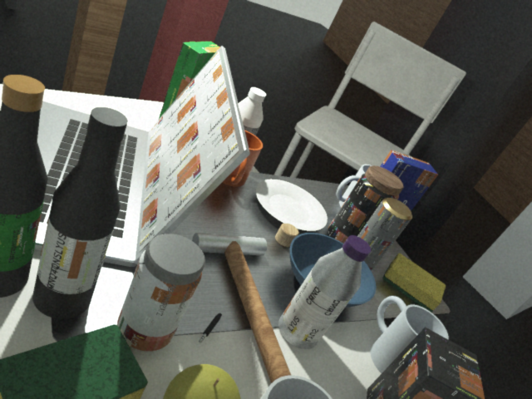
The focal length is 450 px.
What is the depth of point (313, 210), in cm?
84.9
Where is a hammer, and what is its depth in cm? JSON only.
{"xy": [248, 293], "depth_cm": 58.2}
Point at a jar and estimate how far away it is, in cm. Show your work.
Position in the image: (160, 291)
Edge pixels: (132, 279), (187, 305)
Size in pixels = √((187 - 132)² + (305 - 279)²) = 61 px
Real size ≈ 6.0 cm
Distance from the camera = focal length × real size / size in pixels = 450 × 6.0 / 61 = 44.3 cm
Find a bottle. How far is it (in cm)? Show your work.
Position in the image: (324, 294)
Edge pixels: (307, 277), (345, 305)
Size in pixels = √((345 - 307)² + (305 - 277)²) = 47 px
Real size ≈ 5.6 cm
Distance from the camera = focal length × real size / size in pixels = 450 × 5.6 / 47 = 53.6 cm
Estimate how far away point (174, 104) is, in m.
0.786
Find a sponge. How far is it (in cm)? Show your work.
Position in the image: (415, 283)
Edge pixels: (390, 265), (441, 301)
Size in pixels = √((441 - 390)² + (301 - 265)²) = 62 px
Real size ≈ 10.0 cm
Distance from the camera = focal length × real size / size in pixels = 450 × 10.0 / 62 = 72.6 cm
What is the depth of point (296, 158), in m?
2.551
